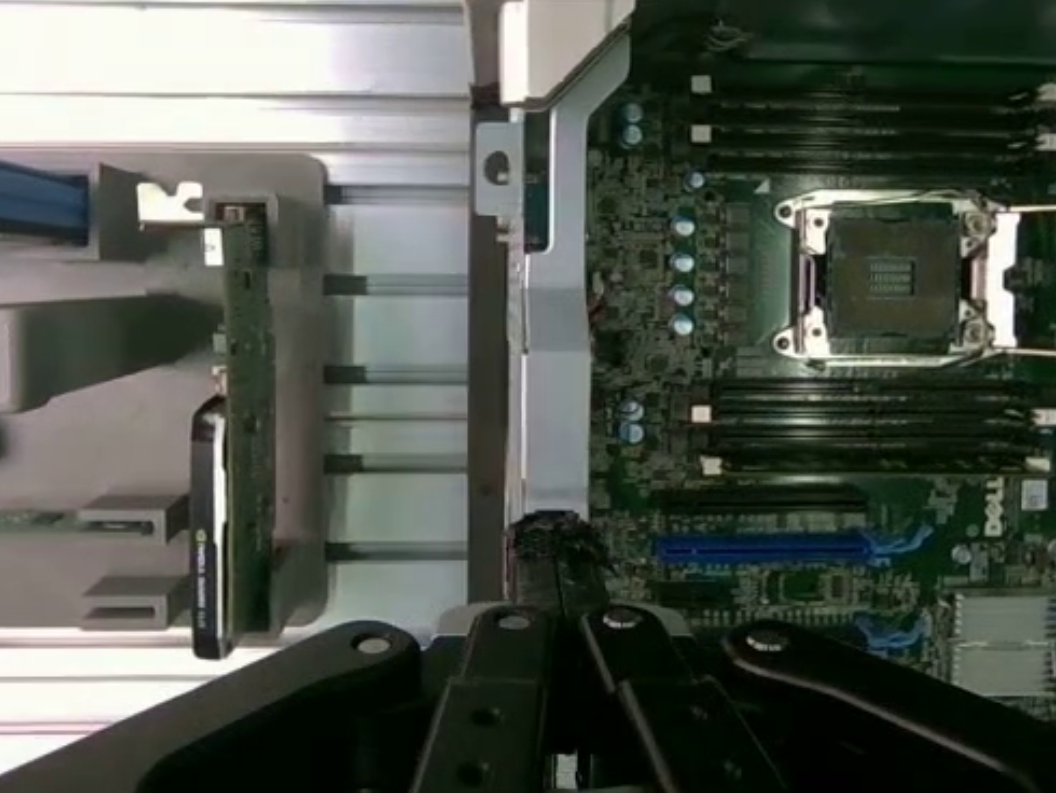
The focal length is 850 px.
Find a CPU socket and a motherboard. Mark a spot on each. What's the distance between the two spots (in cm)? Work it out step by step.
CPU socket: pixel (888, 261), depth ~ 36.1 cm
Motherboard: pixel (897, 320), depth ~ 36.2 cm
Gap in the image plane ~ 2.5 cm
Depth gap = 36.2 - 36.1 = 0.1 cm
Straight-line distance = sqrt(gap in the image plane**2 + depth gap**2) = sqrt(2.5**2 + 0.1**2) = 2.5 cm
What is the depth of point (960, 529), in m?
0.368
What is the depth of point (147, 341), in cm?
33.8
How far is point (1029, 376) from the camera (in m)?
0.367
